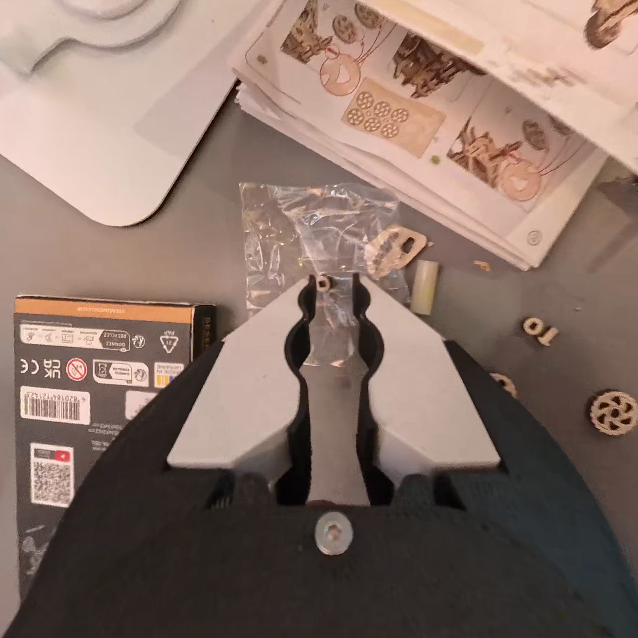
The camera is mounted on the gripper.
Along the camera's viewing axis, the point at [628, 343] is 5.8 in out.
The point at [423, 113] has a depth from the camera of 5.3 in.
Comparing the point at [2, 490] with the point at [163, 383], the object at greater depth is the point at [2, 490].
The range from the camera to the point at [154, 246] is 6.9 in.
The vector from the point at [423, 113] to the point at [629, 343] has a length of 5.8 in.
The point at [629, 343] sits 5.8 in from the camera.
